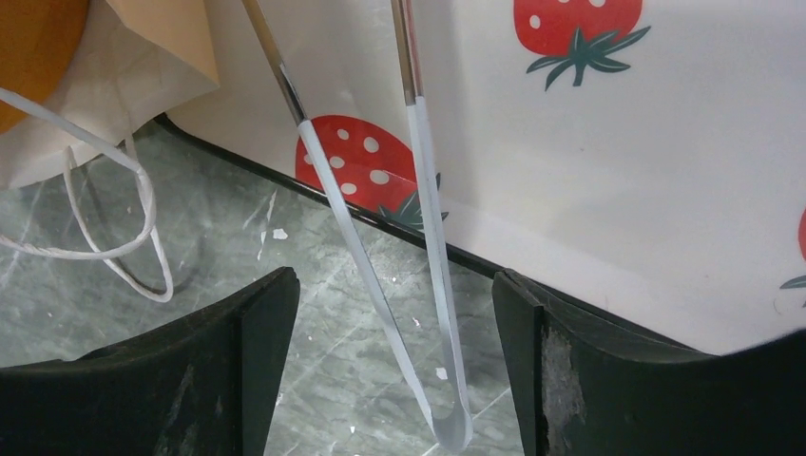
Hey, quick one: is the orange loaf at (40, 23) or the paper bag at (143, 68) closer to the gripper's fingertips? The paper bag.
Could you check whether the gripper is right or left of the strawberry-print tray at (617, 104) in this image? Left.
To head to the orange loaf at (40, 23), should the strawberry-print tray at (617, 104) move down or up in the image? Up.
